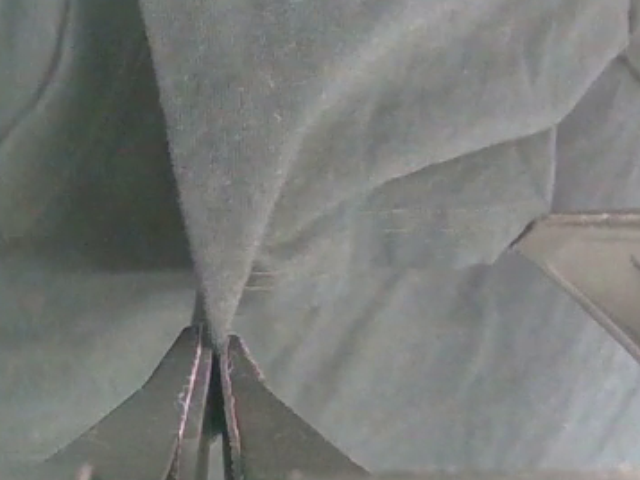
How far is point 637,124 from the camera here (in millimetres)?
326

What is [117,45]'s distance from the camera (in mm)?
151

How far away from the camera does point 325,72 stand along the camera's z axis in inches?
7.35

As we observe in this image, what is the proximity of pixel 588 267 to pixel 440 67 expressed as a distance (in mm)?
87

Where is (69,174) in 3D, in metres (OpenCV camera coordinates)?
(-0.058, -0.015, 0.156)

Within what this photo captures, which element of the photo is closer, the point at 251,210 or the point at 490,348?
the point at 251,210

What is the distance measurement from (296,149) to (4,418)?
0.105 m

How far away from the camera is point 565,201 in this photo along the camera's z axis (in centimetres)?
31.6

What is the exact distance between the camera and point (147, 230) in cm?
17.8

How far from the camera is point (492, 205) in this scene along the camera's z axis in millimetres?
260

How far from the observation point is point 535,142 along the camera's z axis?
0.266 meters

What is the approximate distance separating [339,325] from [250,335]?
0.136ft

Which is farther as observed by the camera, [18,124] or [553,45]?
[553,45]

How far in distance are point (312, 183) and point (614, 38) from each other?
0.137 meters

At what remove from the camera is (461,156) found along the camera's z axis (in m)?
0.244

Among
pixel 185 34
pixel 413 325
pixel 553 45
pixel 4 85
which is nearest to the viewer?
pixel 4 85

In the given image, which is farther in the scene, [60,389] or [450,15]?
[450,15]

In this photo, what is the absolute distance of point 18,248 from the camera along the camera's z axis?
0.156 m

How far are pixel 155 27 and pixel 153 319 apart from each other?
81 millimetres

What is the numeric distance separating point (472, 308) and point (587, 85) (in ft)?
0.319

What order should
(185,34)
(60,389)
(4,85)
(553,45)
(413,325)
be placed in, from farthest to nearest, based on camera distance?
1. (413,325)
2. (553,45)
3. (60,389)
4. (185,34)
5. (4,85)

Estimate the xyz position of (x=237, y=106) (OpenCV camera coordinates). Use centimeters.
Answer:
(-2.0, -3.2, 17.0)

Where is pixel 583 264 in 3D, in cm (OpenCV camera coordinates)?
(8.8, 0.8, 25.1)
